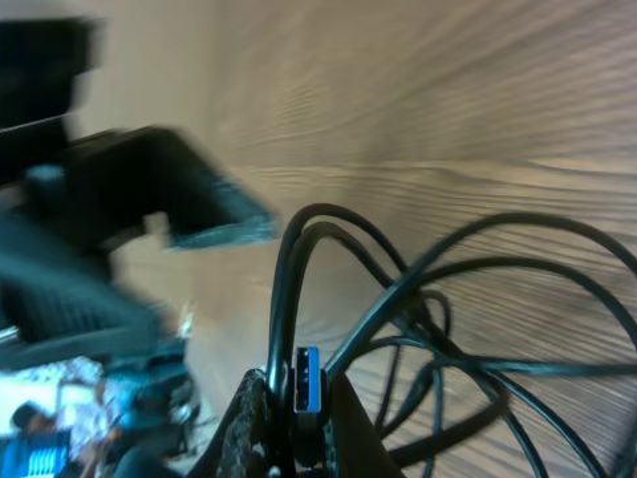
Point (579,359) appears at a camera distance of 9.0 in.
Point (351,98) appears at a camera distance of 17.7 in.
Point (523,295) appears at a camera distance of 10.3 in.
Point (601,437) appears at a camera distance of 8.5 in.
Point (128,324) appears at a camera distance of 5.5 in.
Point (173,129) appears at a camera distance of 8.6 in.
